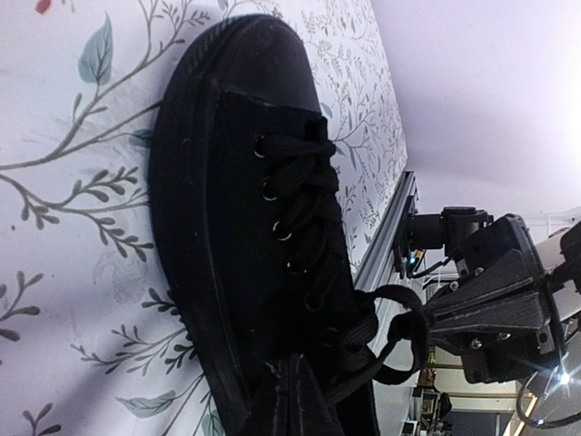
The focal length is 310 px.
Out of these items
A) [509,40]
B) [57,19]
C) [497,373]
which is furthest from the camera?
[509,40]

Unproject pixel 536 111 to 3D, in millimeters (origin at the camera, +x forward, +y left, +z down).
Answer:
(492, -536, -220)

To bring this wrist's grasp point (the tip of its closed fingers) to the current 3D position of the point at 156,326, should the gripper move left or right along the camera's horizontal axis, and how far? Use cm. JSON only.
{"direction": "left", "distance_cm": 5.2}

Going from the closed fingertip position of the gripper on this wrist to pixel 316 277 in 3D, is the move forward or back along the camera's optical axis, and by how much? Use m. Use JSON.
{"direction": "forward", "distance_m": 0.026}

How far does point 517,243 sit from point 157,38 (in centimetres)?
21.5

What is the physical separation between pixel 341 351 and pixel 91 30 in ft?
0.514

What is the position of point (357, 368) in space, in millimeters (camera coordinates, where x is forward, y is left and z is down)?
(115, -29, 64)

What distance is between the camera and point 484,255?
0.565ft

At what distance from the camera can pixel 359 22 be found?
410 mm

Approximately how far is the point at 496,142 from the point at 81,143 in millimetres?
733

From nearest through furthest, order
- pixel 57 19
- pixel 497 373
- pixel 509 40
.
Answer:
pixel 57 19, pixel 497 373, pixel 509 40

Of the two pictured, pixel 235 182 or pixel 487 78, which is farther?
pixel 487 78

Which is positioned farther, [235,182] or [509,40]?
[509,40]

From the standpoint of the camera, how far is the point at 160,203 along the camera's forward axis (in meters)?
0.106

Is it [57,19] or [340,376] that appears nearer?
[57,19]

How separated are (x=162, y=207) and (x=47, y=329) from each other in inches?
2.32

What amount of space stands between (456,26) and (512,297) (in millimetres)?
597

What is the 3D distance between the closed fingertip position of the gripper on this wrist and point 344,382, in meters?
0.032

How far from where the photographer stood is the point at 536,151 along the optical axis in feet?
1.753

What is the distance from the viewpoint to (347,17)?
35.2cm

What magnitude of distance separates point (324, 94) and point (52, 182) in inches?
9.20

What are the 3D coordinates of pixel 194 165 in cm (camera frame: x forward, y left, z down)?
(9.9, 3.1, -1.6)

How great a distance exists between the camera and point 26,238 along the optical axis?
0.069m

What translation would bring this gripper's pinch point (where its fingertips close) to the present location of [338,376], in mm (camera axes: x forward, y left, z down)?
(18, -20, 14)

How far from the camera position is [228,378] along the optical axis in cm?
11.3

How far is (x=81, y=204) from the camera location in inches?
3.41

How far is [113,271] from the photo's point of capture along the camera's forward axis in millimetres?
95
